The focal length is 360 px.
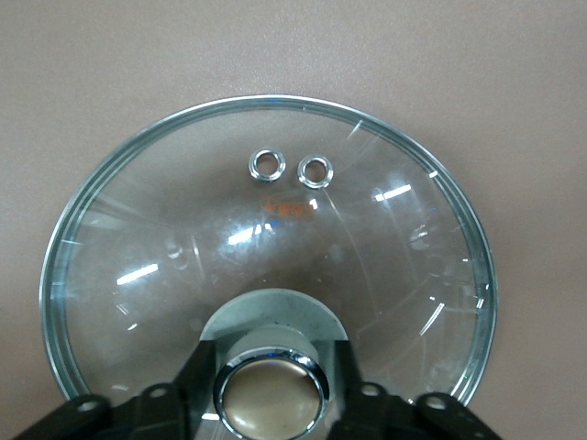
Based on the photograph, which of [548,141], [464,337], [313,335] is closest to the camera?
[313,335]

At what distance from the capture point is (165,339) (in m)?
0.192

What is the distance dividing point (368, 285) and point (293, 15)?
0.138 metres

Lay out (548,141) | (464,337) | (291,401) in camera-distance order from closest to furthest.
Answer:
(291,401) < (548,141) < (464,337)

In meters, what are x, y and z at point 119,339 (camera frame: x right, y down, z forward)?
(-0.096, 0.063, 0.192)

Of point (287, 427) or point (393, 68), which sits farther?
point (393, 68)

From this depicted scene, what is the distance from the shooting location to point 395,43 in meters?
0.167

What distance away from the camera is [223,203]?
17.6 centimetres

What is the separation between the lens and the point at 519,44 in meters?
0.169

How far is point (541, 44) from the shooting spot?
17.0 centimetres

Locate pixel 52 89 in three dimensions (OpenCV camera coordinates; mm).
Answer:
(-114, -63, 164)

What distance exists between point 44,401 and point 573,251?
0.308 m

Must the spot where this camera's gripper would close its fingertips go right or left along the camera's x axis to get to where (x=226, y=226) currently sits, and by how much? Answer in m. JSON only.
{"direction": "left", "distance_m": 0.025}

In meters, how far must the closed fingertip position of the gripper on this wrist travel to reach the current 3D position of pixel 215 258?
0.057

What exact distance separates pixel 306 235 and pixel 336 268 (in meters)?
0.024

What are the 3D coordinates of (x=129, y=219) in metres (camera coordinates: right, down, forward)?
(-0.083, -0.002, 0.177)

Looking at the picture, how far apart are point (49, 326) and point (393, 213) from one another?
190 millimetres

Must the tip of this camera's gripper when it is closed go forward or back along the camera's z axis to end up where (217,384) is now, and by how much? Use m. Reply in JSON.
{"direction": "back", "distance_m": 0.029}

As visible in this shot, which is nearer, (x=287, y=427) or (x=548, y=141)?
(x=287, y=427)

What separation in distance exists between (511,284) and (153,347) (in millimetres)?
201

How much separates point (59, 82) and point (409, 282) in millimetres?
199

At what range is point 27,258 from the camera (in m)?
0.181

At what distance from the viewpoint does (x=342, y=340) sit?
0.155 meters

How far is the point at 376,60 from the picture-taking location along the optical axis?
0.168 metres

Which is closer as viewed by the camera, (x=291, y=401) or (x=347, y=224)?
(x=291, y=401)

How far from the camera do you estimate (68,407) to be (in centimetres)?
10.5

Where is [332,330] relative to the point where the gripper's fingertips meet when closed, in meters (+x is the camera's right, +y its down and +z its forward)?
(0.027, -0.014, -0.004)
